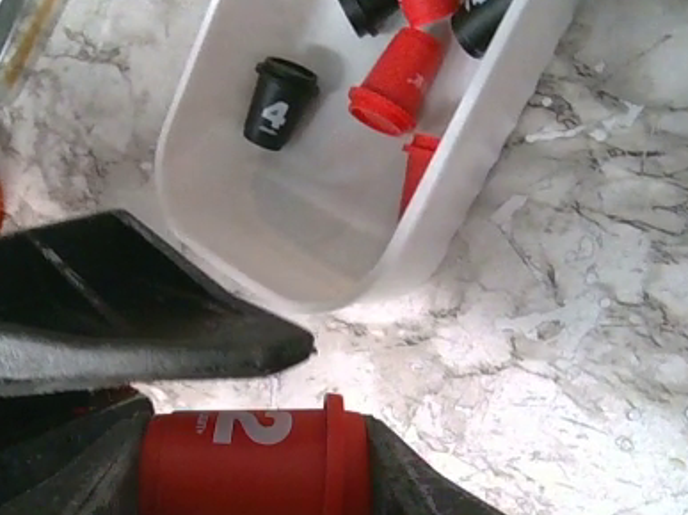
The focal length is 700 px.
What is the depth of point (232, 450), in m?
0.130
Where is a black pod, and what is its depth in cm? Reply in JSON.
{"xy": [285, 93], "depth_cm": 36.3}
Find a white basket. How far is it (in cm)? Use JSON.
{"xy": [297, 224], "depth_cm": 38.6}
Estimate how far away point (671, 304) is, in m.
0.272
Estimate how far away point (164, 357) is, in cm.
12.2
